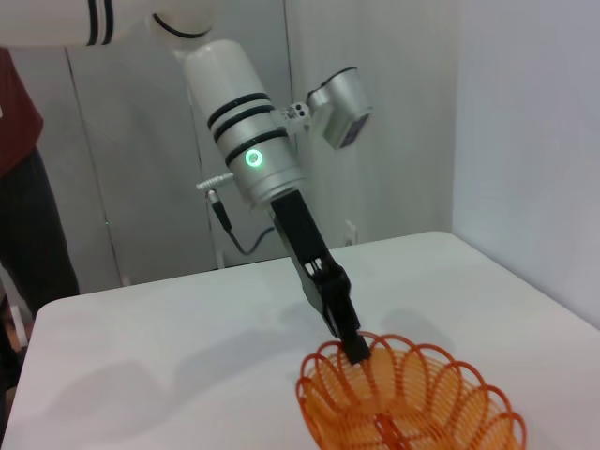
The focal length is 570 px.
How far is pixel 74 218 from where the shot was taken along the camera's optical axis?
2.062m

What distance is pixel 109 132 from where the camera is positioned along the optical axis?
197.6 centimetres

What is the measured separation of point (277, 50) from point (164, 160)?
0.574m

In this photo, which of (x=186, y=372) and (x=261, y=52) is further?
(x=261, y=52)

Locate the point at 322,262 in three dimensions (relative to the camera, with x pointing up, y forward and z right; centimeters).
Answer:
(-2.7, 44.3, 1.2)

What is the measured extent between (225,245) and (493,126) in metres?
1.634

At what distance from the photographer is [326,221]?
2041 mm

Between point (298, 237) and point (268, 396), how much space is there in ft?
0.632

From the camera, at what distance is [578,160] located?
0.616 metres

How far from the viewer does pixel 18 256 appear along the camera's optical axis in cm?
132.6

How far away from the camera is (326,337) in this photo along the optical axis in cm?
64.3

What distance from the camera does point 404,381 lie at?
0.468 metres

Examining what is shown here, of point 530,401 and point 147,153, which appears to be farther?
point 147,153

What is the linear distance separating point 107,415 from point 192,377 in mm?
88

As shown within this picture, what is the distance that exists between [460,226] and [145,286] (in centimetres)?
46.9

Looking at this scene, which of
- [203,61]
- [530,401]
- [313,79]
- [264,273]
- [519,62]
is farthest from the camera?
[313,79]

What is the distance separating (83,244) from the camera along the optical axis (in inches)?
82.93

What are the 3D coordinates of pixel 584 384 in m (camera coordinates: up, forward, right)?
(-0.151, 0.549, 0.266)

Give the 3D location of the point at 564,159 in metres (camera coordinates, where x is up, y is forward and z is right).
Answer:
(0.075, 0.636, 0.287)

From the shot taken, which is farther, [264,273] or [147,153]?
[147,153]

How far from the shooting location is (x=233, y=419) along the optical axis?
1.721 feet

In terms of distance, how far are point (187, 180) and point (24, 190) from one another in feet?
2.899

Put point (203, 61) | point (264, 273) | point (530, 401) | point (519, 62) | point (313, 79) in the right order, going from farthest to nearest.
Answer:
point (313, 79), point (264, 273), point (519, 62), point (530, 401), point (203, 61)
